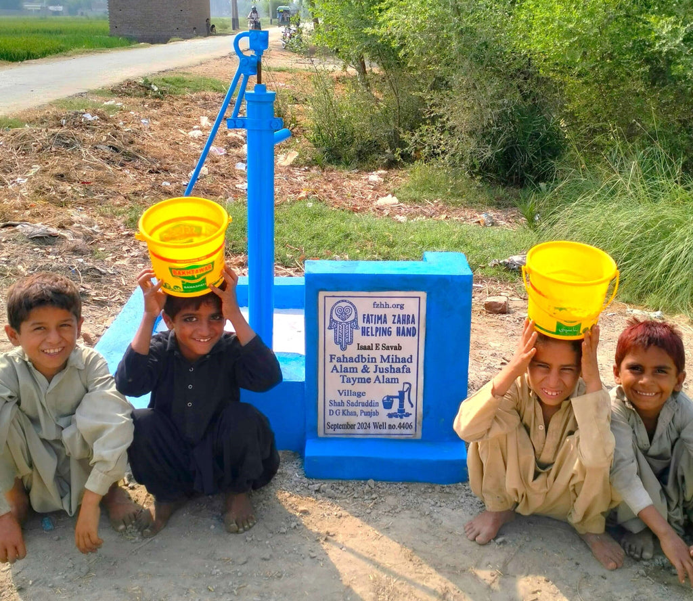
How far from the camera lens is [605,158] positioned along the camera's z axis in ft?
22.9

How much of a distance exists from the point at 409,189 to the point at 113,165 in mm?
3455

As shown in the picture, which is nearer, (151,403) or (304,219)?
(151,403)

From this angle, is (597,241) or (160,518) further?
(597,241)

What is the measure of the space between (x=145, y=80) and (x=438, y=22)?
8470 mm

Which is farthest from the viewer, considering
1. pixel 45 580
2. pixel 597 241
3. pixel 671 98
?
pixel 671 98

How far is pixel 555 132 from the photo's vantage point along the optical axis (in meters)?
8.30

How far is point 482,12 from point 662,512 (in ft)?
21.4

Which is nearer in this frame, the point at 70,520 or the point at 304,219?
the point at 70,520

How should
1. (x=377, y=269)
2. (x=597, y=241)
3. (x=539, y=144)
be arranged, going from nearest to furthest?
1. (x=377, y=269)
2. (x=597, y=241)
3. (x=539, y=144)

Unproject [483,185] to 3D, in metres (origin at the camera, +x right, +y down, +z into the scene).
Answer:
(1.59, -1.33, 8.32)

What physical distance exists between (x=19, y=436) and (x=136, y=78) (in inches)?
589

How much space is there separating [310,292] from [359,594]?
110 cm

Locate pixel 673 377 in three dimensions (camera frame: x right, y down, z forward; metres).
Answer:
(1.14, 0.27, 2.50)

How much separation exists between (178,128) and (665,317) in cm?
819

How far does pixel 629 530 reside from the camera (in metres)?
2.59

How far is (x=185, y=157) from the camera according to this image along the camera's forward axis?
928 centimetres

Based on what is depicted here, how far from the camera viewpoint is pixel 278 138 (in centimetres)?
282

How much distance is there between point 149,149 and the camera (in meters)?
9.21

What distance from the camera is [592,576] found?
2434 millimetres

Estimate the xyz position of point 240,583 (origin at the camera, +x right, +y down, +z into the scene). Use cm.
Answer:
(-35, 93, 238)

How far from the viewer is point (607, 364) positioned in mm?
4141

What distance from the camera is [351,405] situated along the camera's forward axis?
9.75 feet
